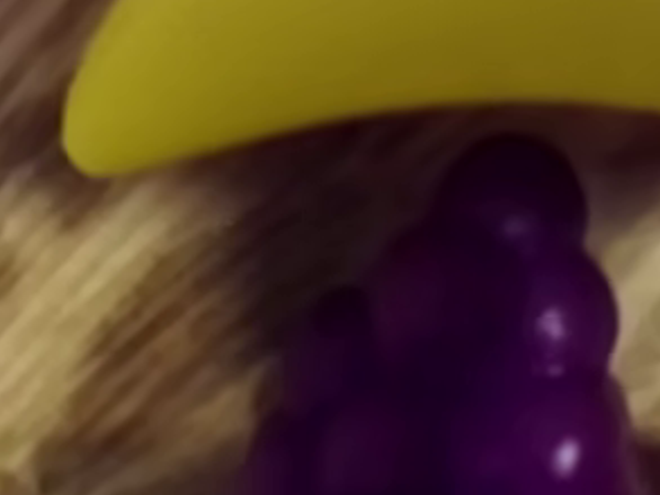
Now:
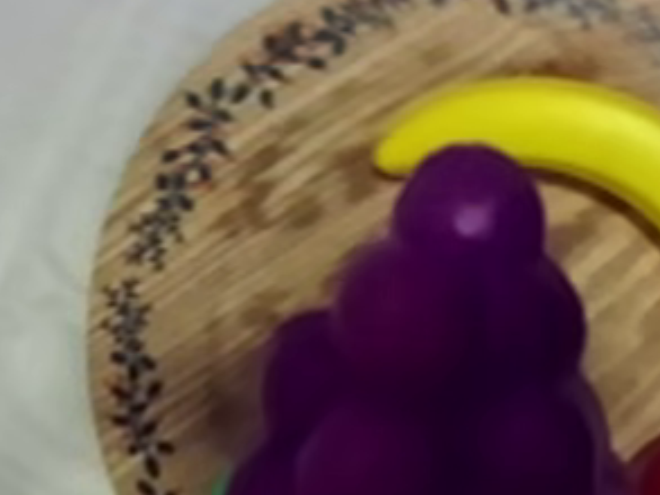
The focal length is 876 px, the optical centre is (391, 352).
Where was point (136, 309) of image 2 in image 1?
out of view
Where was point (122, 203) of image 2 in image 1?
out of view
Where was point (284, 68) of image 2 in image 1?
out of view
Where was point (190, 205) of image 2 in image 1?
out of view
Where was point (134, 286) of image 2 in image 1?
out of view
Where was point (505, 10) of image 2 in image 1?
out of view
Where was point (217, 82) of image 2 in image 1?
out of view
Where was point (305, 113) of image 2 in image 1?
out of view
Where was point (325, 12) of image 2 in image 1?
out of view
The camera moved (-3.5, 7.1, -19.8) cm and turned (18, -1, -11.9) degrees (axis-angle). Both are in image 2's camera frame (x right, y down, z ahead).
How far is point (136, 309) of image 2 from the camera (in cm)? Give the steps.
Match in image 1: out of view, so can't triangulate
Depth by eye ≈ 34.5 cm
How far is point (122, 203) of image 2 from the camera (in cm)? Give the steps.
Match in image 1: out of view, so can't triangulate
Depth by eye ≈ 33.9 cm
